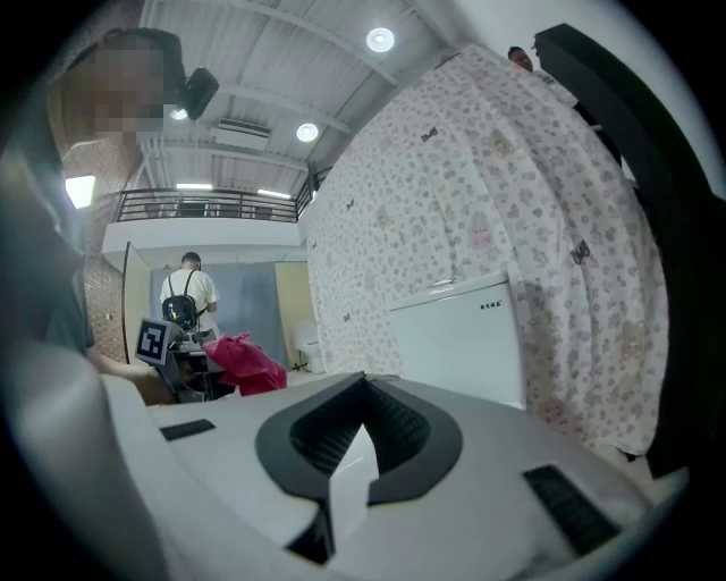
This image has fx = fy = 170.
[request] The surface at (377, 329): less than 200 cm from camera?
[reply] Yes
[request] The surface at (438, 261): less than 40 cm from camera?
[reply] No
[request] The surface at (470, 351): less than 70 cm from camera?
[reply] Yes
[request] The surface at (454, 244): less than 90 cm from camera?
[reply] Yes
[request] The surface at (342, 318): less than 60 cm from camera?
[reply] No
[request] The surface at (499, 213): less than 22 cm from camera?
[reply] No
